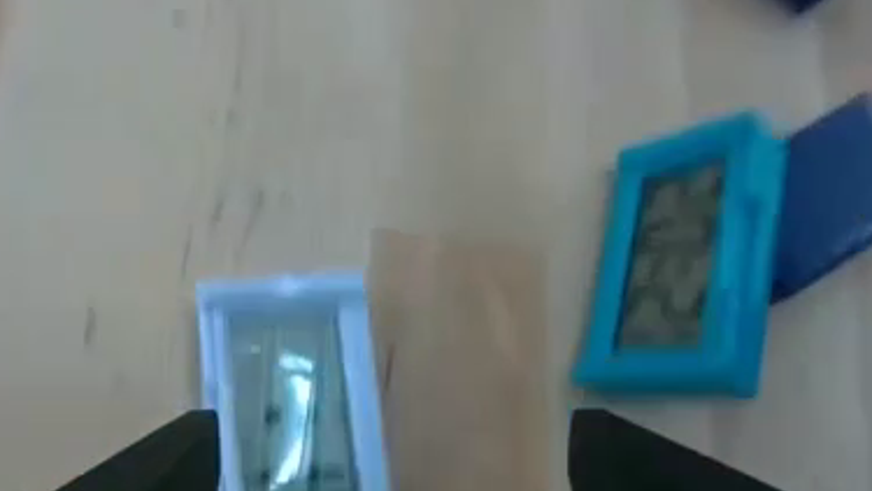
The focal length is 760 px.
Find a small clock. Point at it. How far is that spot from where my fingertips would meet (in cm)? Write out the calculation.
Where the fingertips would meet: at (402, 436), depth ≈ 11.0 cm
Small clock: at (675, 336), depth ≈ 15.6 cm
Forward = object depth − fingertip depth = 15.6 − 11.0 = 4.6 cm
Right of the fingertips ≈ 6.1 cm
Down from the fingertips ≈ -1.3 cm
Total distance = √(forward² + right² + down²) = √(4.6² + 6.1² + (-1.3)²) = 7.7 cm
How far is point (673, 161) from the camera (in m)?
0.17
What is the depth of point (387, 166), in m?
0.18
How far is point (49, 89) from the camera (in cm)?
16.5
